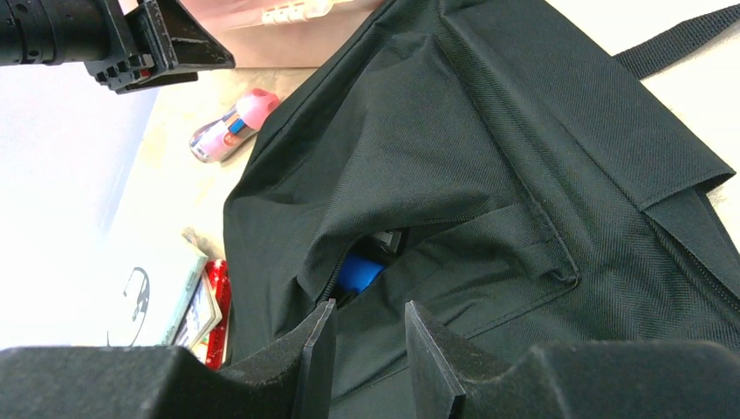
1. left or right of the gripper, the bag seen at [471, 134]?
Confirmed: right.
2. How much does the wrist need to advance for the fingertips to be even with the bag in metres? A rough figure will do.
0.09 metres more.
